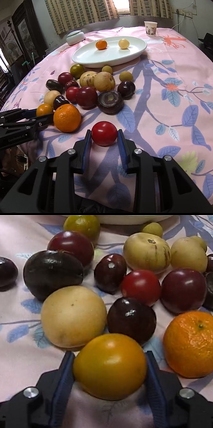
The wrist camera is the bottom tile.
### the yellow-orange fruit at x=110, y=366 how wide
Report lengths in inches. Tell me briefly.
In reality, the yellow-orange fruit at x=110, y=366 is 1.5 inches wide.

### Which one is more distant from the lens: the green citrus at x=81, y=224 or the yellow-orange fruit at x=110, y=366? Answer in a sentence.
In terms of distance to the camera, between the green citrus at x=81, y=224 and the yellow-orange fruit at x=110, y=366 the larger belongs to the green citrus.

